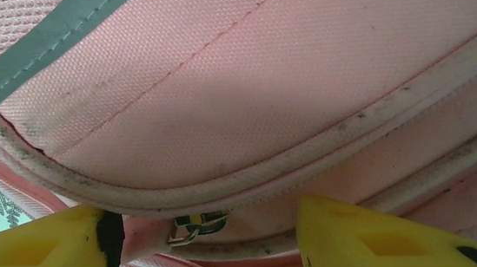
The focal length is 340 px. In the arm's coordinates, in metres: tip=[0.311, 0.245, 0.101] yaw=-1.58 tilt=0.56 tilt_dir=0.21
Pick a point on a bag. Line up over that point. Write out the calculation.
Bag: at (155, 49)
Going straight down, the gripper lands at: (208, 212)
Offset right in the image ~ -0.008 m
Offset up in the image ~ 0.041 m
Image right, in the arm's axes = (cos(yaw), sin(yaw)) = (cos(-1.58), sin(-1.58)) = (-0.009, -1.000)
Image up, in the arm's axes = (-sin(yaw), cos(yaw)) = (1.000, -0.009)
Move = offset right * image right + offset up * image up = -0.008 * (-0.009, -1.000) + 0.041 * (1.000, -0.009) = (0.041, 0.008) m
Target = tip + move = (0.311, 0.245) + (0.041, 0.008) = (0.352, 0.253) m
Distance to move = sqrt(0.041**2 + 0.008**2) = 0.042 m
Already lined up (within 0.02 m)? 0.042 >= 0.02, so no
